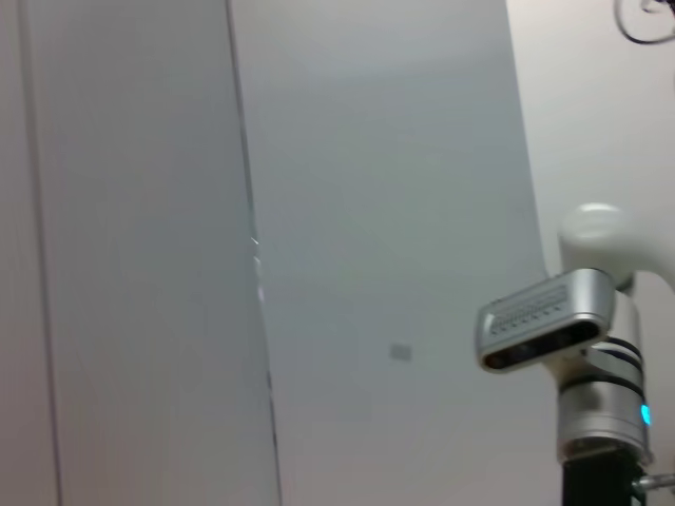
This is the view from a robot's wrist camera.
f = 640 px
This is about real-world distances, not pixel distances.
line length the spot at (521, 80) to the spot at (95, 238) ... 62.0 cm.
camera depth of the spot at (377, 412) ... 90.1 cm.
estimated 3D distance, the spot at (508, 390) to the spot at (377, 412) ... 18.2 cm.
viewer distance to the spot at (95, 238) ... 63.7 cm.
